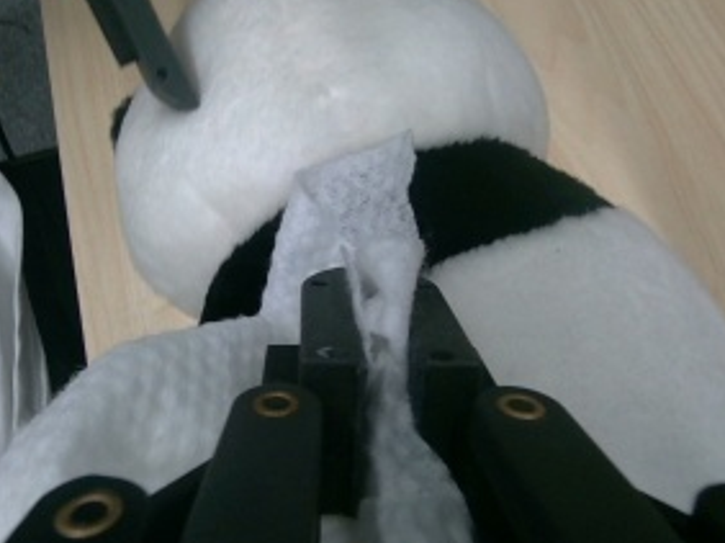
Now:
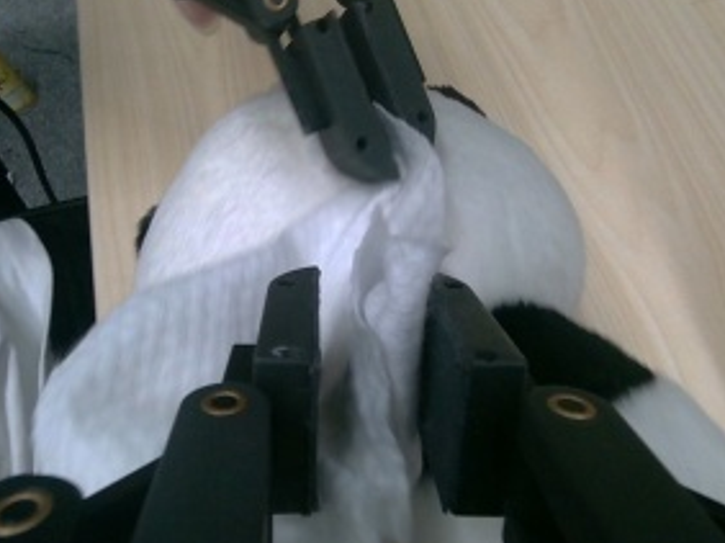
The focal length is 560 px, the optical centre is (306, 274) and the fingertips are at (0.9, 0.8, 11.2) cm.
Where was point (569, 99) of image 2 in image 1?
[523, 5]
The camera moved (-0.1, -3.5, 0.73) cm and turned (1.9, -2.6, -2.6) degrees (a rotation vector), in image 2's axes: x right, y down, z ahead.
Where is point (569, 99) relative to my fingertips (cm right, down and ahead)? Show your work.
Match in image 1: (523, 5)
Lens distortion: small
With the camera's turn undone = (523, 5) rotated by (-1.9, 2.6, 2.6) degrees = (561, 33)
Parallax in y = 33 - 99 = -66 px
Pixels from centre = 33 - 274 = -241 px
Depth = (focal length * move down - pixels from centre * move ahead) / parallax = (560 * (-3.5) - (-241) * 0.73) / (-66) = (-1960 - (-175.93)) / (-66) = -1784.07 / (-66) = 27.0 cm
Right of the camera = (x - centre x) * depth / focal length = (569 - 306) * 27.0 / 560 = 12.7 cm
Down from the camera = (y - centre y) * depth / focal length = (99 - 274) * 27.0 / 560 = -8.4 cm
From the fingertips = (right, down, depth) - fingertips = (12.7, -8.4, 27.0) - (0.9, 0.8, 11.2) = (11.8, -9.2, 15.8) cm
Would the fingertips close on that exact spot? no
